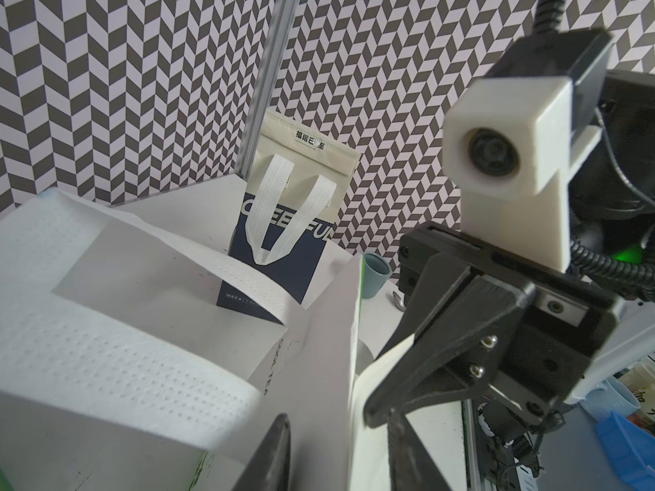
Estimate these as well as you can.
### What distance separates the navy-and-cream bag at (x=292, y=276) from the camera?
39.8 cm.

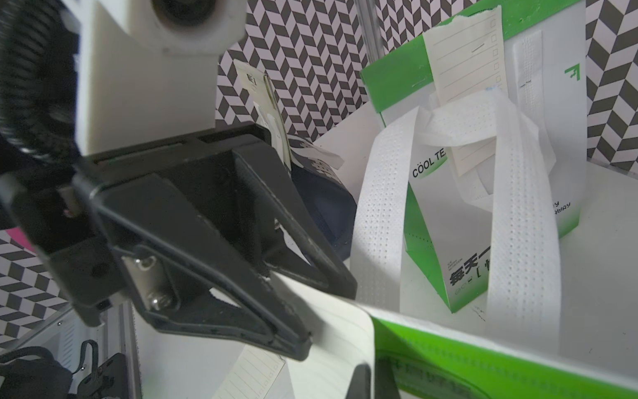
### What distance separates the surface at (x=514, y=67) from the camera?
22.6 cm.

